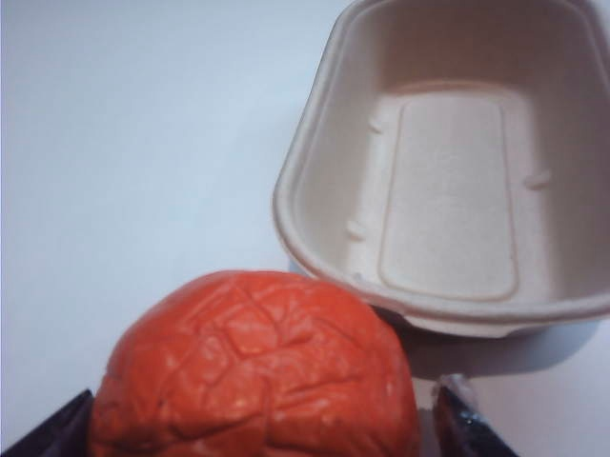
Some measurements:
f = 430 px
Query: Of the two, pixel <16, 346> and pixel <132, 369>, which is closest to the camera?
Result: Checking pixel <16, 346> against pixel <132, 369>, the one with less depth is pixel <132, 369>.
Query: need distance pixel <259, 314> to the paper lunchbox seen at <457, 172>
Result: The segment joining pixel <259, 314> and the paper lunchbox seen at <457, 172> has a length of 141 millimetres.
Query: How far would I have to move to get from pixel <428, 37> to pixel <589, 422> in a straight line?
Result: The vector from pixel <428, 37> to pixel <589, 422> has a length of 187 millimetres.
Query: Tell me how far it is between pixel <16, 346> and pixel <132, 369>.
Result: The vector from pixel <16, 346> to pixel <132, 369> has a length of 123 millimetres.
Query: Tell me the distance from the viewpoint to the paper lunchbox seen at <457, 172>.
Result: The depth of the paper lunchbox seen at <457, 172> is 196 millimetres.
